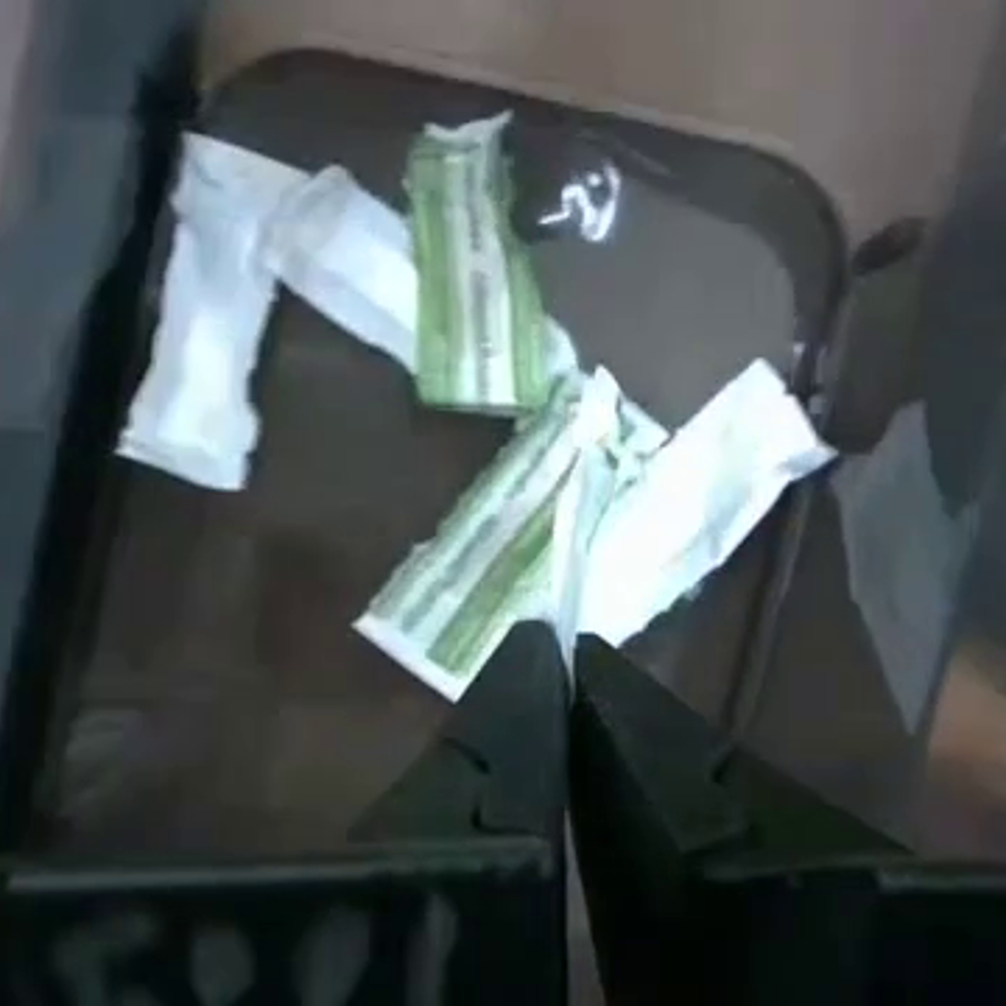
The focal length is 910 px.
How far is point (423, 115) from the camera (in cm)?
16.2
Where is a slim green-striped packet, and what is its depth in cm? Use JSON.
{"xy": [484, 367], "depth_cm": 15.8}
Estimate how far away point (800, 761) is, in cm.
16.5
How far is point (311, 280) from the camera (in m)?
0.16
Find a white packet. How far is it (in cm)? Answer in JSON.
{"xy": [191, 417], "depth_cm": 16.1}
